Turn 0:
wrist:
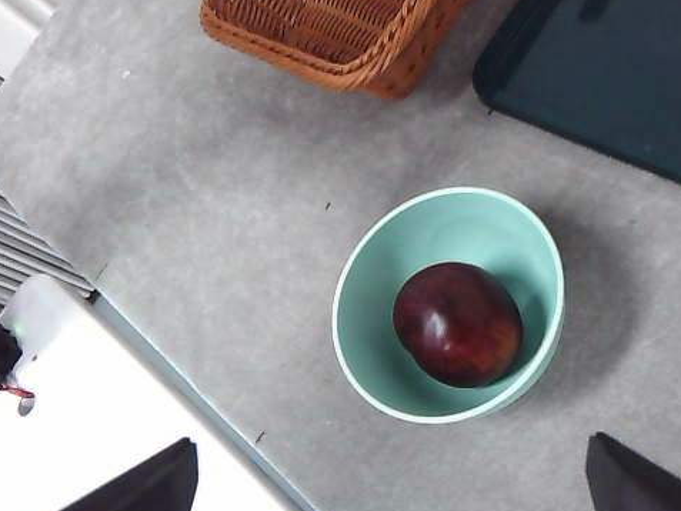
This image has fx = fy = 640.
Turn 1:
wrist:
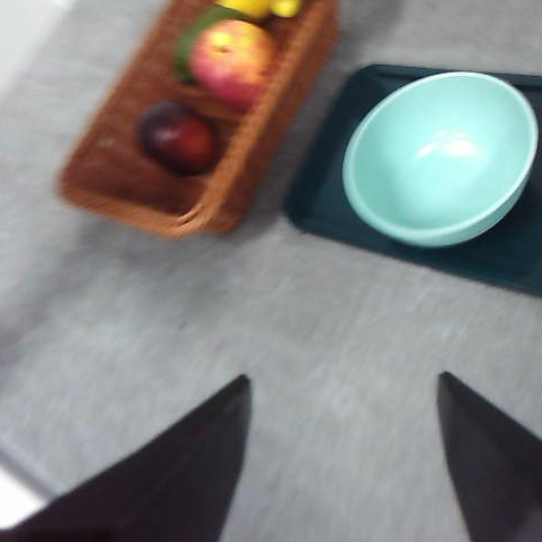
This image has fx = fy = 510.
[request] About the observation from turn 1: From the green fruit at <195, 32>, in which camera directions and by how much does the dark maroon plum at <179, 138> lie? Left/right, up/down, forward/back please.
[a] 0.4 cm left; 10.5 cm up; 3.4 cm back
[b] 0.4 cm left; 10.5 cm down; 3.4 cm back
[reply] [b]
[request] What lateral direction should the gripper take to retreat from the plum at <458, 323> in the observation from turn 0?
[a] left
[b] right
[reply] [a]
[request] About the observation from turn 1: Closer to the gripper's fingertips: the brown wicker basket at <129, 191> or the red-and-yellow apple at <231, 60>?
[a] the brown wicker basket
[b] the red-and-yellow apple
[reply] [b]
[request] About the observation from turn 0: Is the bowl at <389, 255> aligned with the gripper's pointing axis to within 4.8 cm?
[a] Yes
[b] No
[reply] [a]
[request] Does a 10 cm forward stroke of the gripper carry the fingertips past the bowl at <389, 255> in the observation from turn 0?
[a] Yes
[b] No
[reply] [b]
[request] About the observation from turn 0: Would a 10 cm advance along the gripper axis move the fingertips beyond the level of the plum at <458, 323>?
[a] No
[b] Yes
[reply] [a]
